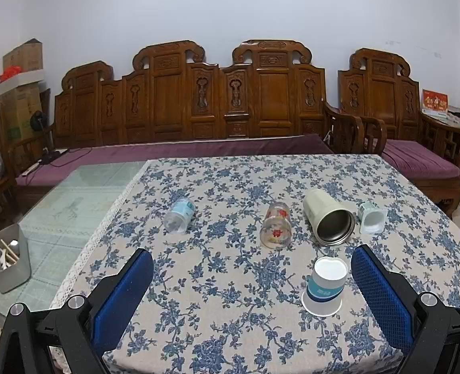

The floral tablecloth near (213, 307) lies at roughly 37.8 cm from the camera.
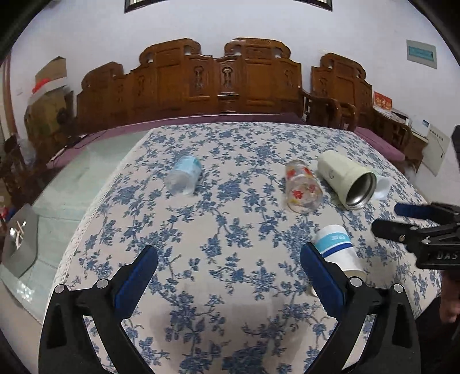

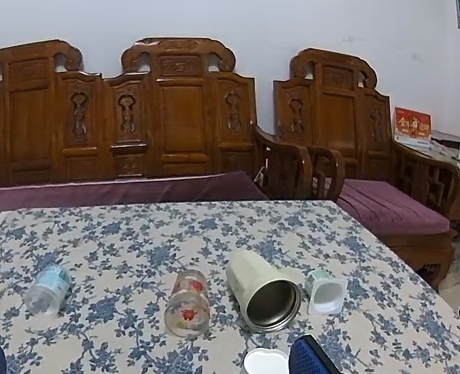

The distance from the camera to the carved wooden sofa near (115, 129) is 151.2 cm.
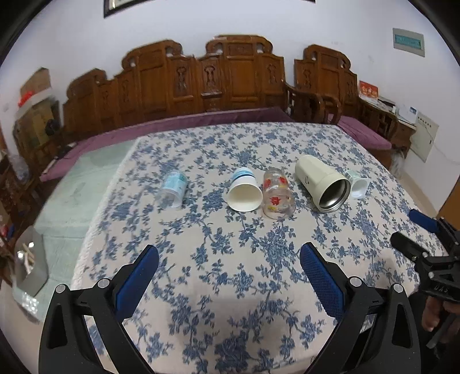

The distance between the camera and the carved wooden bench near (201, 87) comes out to 115.2 cm.
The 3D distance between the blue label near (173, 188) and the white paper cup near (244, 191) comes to 14.6 cm.
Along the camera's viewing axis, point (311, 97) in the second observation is 97.0 cm out.
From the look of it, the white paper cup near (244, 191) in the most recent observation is 34.3 cm from the camera.
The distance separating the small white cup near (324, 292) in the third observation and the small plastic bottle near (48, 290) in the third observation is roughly 43.8 cm.
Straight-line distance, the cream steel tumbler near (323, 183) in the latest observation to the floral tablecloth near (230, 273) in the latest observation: 24.4 cm.
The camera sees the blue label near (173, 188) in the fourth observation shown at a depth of 35.3 cm.
